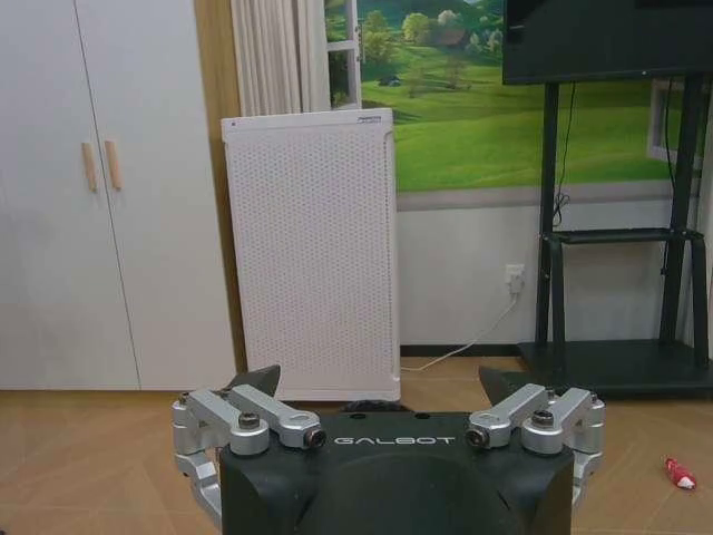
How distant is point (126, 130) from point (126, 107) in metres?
0.074

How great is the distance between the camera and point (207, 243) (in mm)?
1537

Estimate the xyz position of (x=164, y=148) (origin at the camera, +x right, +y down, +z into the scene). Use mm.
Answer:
(-651, -421, 1462)

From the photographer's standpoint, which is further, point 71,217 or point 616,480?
point 71,217

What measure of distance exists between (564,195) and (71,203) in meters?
1.902

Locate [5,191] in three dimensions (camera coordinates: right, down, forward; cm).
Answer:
(-125.1, -29.5, 153.6)

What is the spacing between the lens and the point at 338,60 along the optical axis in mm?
1810

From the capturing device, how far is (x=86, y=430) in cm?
159.6

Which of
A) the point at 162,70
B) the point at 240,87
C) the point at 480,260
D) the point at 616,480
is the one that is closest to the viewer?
the point at 616,480

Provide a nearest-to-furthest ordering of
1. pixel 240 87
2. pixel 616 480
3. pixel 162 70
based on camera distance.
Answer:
pixel 616 480 < pixel 162 70 < pixel 240 87

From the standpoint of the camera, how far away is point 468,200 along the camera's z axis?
6.220 feet

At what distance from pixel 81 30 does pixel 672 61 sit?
1.950 m

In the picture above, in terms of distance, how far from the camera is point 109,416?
1.690 m

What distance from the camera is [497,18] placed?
171.2 cm

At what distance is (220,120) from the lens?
155.0 centimetres

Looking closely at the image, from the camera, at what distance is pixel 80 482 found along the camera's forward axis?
1.340m

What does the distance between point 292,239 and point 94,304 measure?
2.640ft

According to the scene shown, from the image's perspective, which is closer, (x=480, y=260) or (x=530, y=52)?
(x=530, y=52)

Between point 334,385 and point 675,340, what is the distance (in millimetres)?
1452

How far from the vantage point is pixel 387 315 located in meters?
1.513

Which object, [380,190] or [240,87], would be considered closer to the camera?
[380,190]

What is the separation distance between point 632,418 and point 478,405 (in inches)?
20.32

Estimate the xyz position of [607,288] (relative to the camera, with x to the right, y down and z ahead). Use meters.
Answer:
(1.095, 0.060, 1.922)
